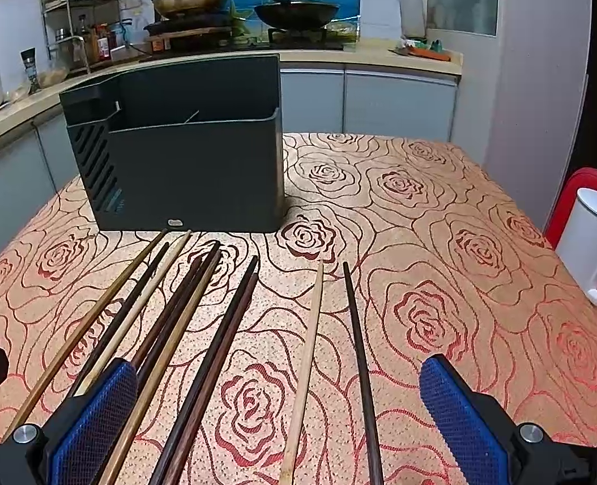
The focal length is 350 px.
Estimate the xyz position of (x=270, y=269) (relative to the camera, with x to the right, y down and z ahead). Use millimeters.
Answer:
(-24, 23, 297)

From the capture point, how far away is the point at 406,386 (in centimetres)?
20.3

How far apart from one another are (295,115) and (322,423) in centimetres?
108.0

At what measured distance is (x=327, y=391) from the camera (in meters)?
0.20

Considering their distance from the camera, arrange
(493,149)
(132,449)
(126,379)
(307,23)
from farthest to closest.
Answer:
(307,23), (493,149), (132,449), (126,379)

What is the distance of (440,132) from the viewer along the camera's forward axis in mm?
1107

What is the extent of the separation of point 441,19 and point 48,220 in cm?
145.8

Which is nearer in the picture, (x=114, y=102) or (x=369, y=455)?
(x=369, y=455)

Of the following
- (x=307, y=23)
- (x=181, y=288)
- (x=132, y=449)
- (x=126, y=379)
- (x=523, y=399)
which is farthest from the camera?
(x=307, y=23)

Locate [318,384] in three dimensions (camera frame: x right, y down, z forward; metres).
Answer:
(0.013, 0.089, 0.206)

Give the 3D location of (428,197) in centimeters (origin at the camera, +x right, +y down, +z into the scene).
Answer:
(15.9, -5.6, 40.6)

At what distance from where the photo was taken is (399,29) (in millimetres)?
1364

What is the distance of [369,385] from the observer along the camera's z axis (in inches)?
7.97

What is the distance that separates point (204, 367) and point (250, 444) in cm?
6.2

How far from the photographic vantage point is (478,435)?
0.07 m

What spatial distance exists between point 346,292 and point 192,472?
0.577ft

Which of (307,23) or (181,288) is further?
(307,23)

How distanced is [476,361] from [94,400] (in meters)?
0.23

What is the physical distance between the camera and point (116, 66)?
46.65 inches

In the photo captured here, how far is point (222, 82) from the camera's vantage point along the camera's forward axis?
0.29 metres

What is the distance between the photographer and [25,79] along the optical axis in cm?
89.1

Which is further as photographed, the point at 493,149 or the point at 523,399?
the point at 493,149

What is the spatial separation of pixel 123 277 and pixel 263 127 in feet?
0.59
